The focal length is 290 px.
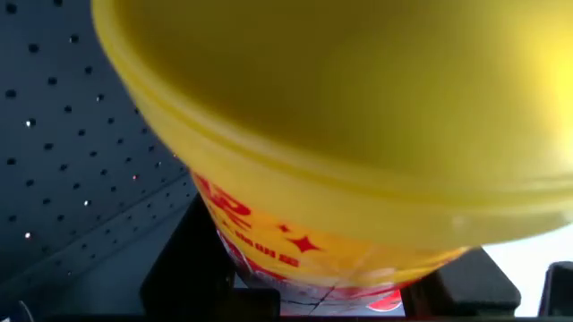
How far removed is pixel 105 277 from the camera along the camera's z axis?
30.5cm

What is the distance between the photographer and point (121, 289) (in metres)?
0.306

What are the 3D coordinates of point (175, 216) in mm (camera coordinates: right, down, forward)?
(-130, 61, 347)

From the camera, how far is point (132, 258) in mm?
320

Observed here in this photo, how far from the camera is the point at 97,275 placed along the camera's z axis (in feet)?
0.996

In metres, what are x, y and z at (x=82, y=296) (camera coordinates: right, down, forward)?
(-0.205, 0.132, 0.293)

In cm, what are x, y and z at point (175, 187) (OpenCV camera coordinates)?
(-12.4, 2.4, 32.9)

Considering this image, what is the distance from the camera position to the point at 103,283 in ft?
0.994

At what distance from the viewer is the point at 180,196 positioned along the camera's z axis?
33.5 centimetres

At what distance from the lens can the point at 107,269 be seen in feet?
1.013

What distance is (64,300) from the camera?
0.936 ft

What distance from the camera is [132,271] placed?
316 mm
